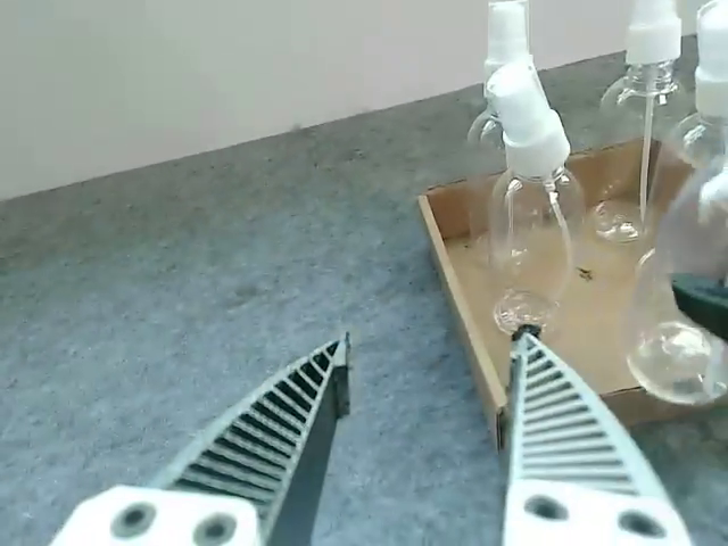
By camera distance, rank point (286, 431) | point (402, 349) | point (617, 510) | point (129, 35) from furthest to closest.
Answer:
point (129, 35)
point (402, 349)
point (286, 431)
point (617, 510)

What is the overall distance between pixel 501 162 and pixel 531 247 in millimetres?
48

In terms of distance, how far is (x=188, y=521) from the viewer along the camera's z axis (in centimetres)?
7.3

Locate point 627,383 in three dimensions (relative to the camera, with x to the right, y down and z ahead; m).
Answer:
(0.127, 0.054, 0.249)

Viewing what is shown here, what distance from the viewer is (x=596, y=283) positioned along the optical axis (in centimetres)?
29.3

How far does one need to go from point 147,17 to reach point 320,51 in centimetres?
13.8

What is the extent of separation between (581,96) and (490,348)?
26.8 centimetres

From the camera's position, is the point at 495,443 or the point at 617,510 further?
the point at 495,443

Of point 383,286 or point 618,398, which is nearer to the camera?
point 618,398

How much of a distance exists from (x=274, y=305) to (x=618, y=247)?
214 millimetres

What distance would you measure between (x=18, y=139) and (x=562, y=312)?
478 millimetres

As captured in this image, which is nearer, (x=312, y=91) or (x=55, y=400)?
(x=55, y=400)

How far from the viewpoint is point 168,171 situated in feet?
1.56

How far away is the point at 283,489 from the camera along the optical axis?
86mm

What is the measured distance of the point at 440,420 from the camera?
0.26m

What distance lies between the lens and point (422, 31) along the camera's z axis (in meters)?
0.44

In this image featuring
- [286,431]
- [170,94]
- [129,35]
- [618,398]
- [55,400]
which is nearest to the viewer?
[286,431]

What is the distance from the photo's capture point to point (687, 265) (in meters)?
0.15

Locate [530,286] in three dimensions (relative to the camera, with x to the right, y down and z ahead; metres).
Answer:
(0.091, 0.008, 0.279)

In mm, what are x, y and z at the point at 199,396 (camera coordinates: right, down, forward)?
(-94, 71, 295)

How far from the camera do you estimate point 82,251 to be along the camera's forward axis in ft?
1.36

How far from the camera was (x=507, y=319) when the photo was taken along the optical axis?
28.8 cm

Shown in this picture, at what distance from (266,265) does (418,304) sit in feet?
0.38
